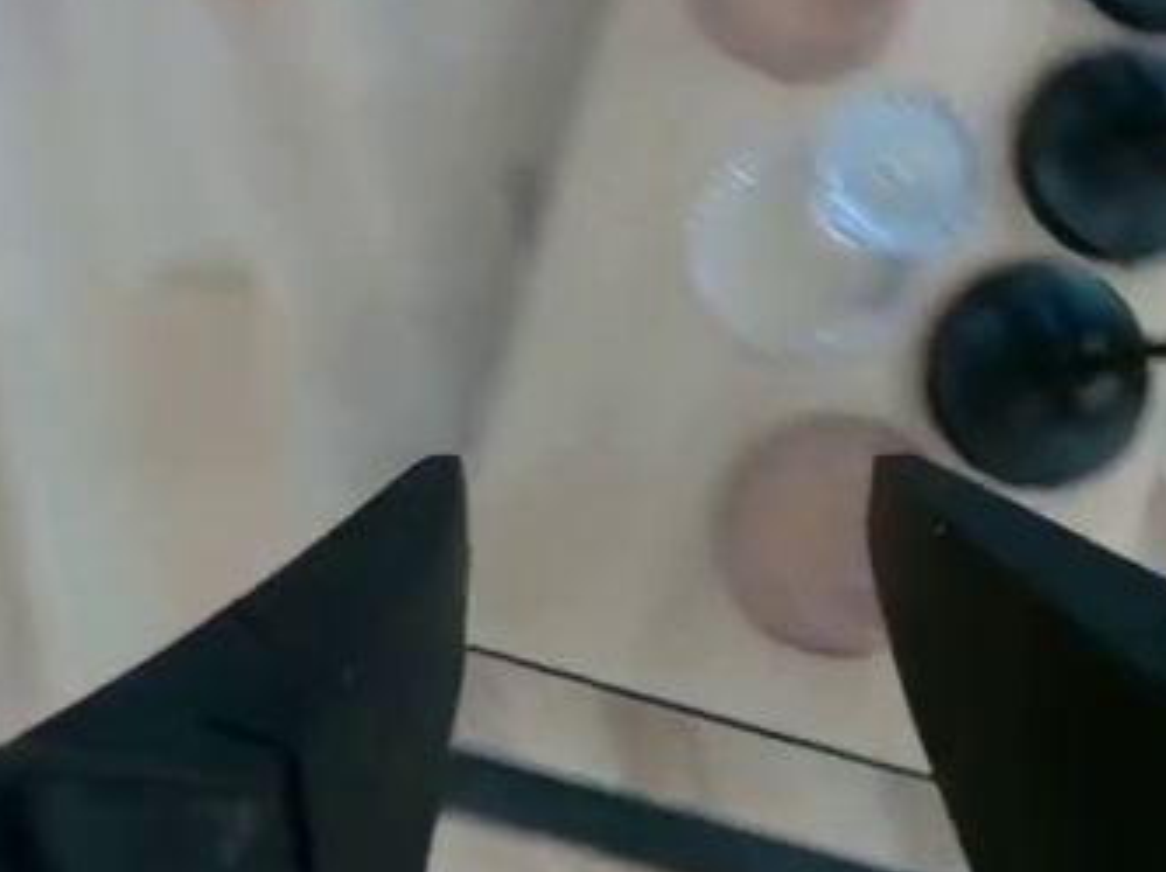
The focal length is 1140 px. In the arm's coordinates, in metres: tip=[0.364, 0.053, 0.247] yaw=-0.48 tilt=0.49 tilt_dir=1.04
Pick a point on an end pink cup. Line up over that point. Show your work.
End pink cup: pixel (821, 534)
Where the gripper would land: (602, 492)
Offset right in the picture ~ 0.064 m
Offset up in the picture ~ -0.012 m
Picture right, in the arm's axes = (cos(yaw), sin(yaw)) = (cos(-0.48), sin(-0.48)) = (0.887, -0.462)
Picture up, in the arm's axes = (-sin(yaw), cos(yaw)) = (0.462, 0.887)
Move = offset right * picture right + offset up * picture up = 0.064 * (0.887, -0.462) + (-0.012) * (0.462, 0.887) = (0.051, -0.040) m
New position = tip + move = (0.364, 0.053) + (0.051, -0.040) = (0.415, 0.013) m
Length of the move = sqrt(0.051**2 + (-0.040)**2) = 0.065 m
Already lined up (within 0.02 m)? 0.065 >= 0.02, so no
